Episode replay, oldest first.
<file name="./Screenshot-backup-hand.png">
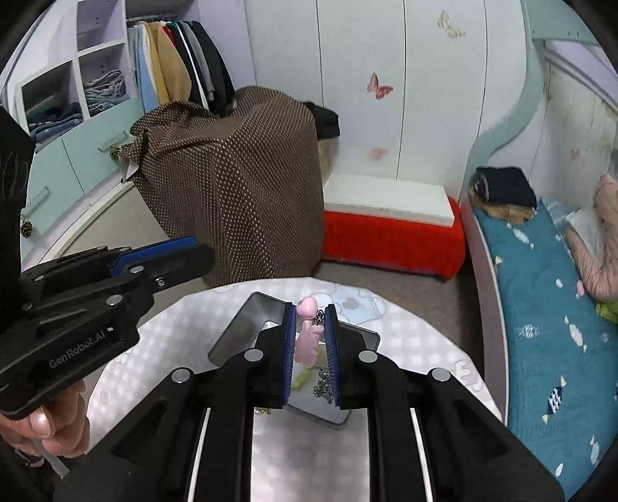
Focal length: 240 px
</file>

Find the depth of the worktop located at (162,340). 284 mm
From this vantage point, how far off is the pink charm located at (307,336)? 120 mm
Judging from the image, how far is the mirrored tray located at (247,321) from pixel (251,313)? 10 mm
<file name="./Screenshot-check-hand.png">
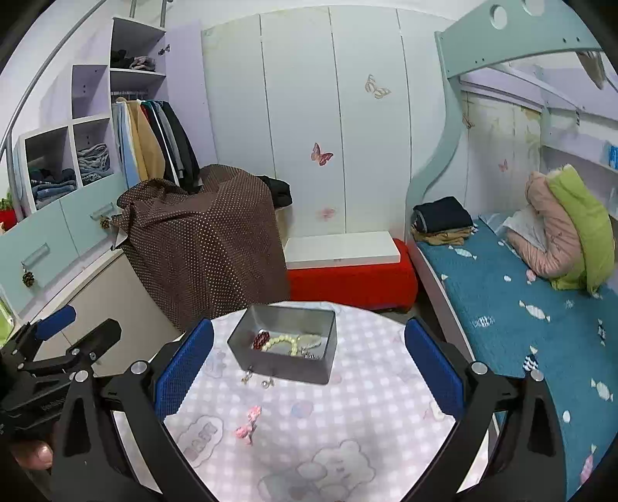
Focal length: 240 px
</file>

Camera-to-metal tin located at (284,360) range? 290 mm
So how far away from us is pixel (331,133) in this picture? 1191 mm
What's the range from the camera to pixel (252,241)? 897 mm
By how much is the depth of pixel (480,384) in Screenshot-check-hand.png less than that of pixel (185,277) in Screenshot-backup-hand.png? 59 mm
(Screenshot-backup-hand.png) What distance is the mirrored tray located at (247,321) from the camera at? 252 mm
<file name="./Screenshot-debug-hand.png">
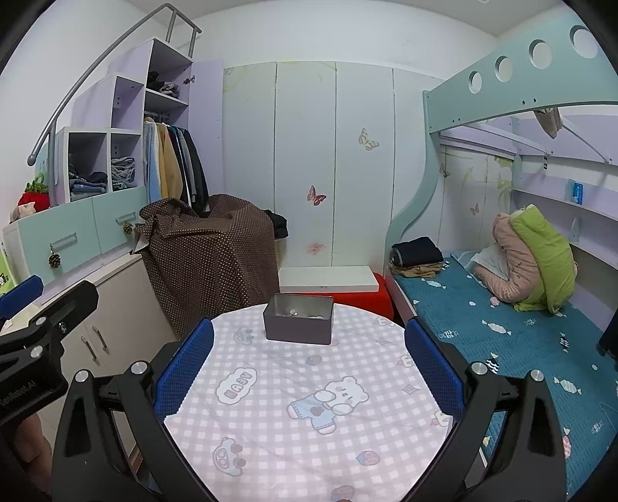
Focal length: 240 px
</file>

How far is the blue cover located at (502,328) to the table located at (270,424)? 1087 mm
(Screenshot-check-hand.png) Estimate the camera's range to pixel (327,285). 1227 mm
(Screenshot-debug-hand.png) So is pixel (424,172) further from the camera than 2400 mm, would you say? no
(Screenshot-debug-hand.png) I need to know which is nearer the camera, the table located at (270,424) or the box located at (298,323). the table
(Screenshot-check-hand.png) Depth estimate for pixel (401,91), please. 1022 mm
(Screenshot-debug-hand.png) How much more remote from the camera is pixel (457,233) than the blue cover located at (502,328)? 746 mm
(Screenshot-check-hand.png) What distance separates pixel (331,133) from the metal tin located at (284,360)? 1209 mm
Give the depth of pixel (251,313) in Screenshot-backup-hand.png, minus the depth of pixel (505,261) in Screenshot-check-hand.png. -637 mm
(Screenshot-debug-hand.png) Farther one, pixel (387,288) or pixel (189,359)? pixel (387,288)
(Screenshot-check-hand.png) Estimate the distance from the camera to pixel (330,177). 1314 mm
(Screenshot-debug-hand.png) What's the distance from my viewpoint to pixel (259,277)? 1109 mm
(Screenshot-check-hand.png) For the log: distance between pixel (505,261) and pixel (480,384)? 1248 mm
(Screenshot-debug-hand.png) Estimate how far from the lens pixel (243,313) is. 591 mm
